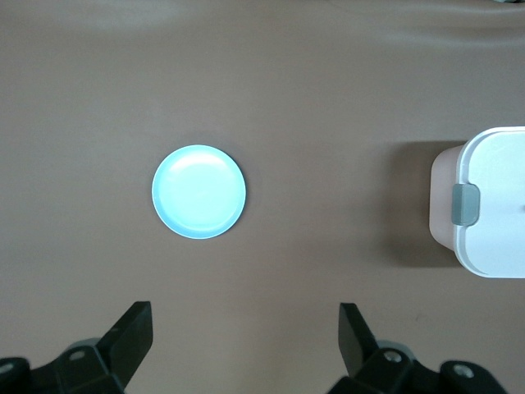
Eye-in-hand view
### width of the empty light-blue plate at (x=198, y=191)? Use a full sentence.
In reality, the empty light-blue plate at (x=198, y=191) is 18.4 cm wide.

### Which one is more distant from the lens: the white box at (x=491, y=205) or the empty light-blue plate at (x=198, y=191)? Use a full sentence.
Of the pair the white box at (x=491, y=205) and the empty light-blue plate at (x=198, y=191), the one farther out is the empty light-blue plate.

